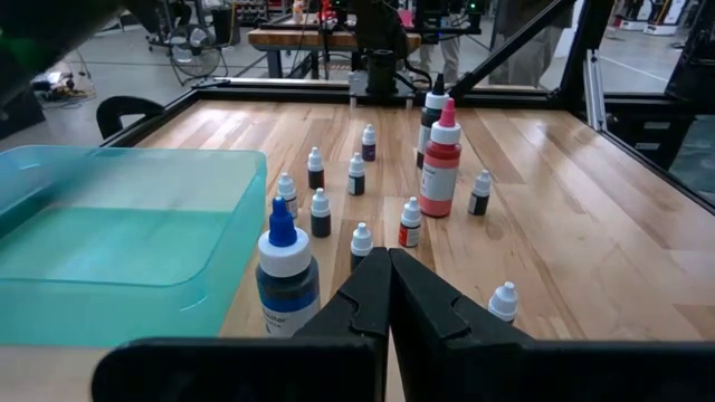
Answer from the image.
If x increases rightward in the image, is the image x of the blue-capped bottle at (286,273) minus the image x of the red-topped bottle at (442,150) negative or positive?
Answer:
negative
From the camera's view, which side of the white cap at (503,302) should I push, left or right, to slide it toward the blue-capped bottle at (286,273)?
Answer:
right
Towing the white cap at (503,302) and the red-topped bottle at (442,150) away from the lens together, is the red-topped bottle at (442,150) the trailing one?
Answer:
no
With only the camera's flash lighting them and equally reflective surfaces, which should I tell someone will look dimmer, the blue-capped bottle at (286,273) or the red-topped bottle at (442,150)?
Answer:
the red-topped bottle
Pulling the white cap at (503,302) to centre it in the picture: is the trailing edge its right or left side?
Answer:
right
